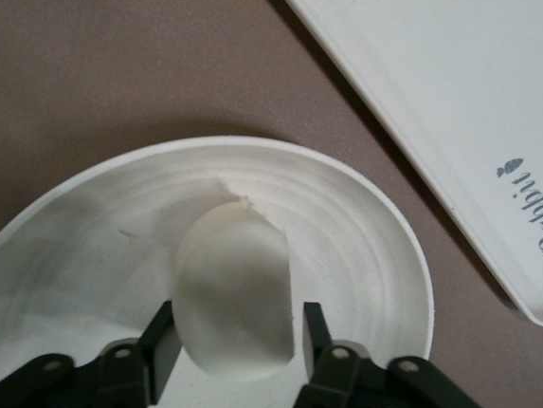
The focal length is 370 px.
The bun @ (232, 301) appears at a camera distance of 12.6 centimeters.
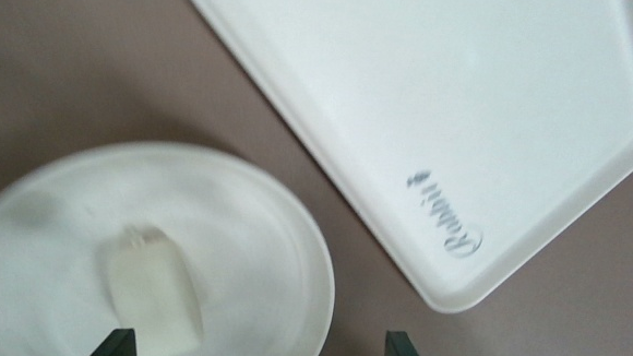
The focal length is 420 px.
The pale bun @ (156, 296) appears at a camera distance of 23.6 centimeters.
